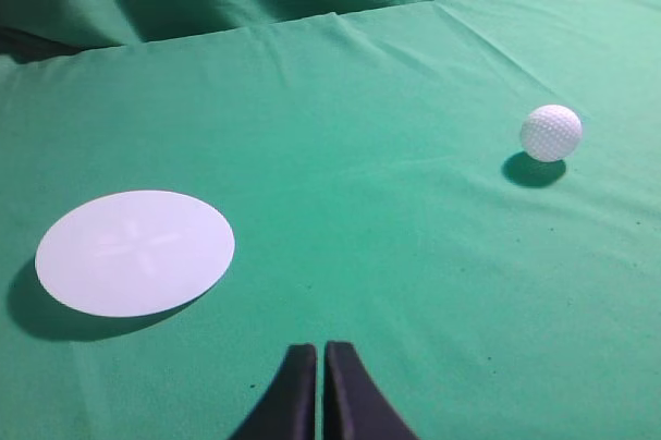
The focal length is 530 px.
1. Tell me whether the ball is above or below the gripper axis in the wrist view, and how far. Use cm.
Up: 1.2 cm
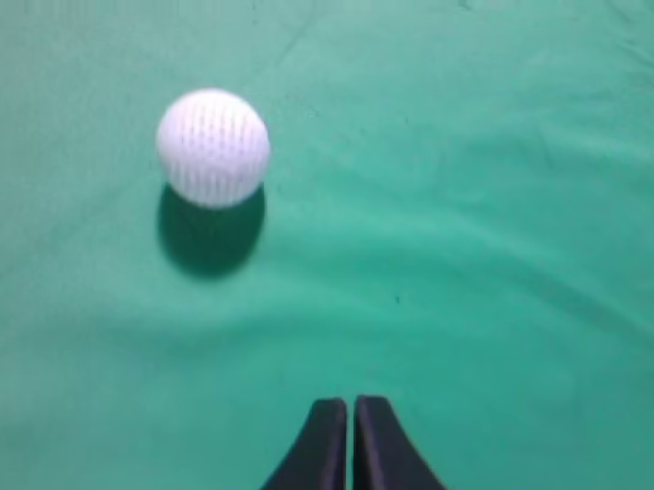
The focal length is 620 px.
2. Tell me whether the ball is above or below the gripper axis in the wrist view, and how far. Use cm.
Up: 4.1 cm
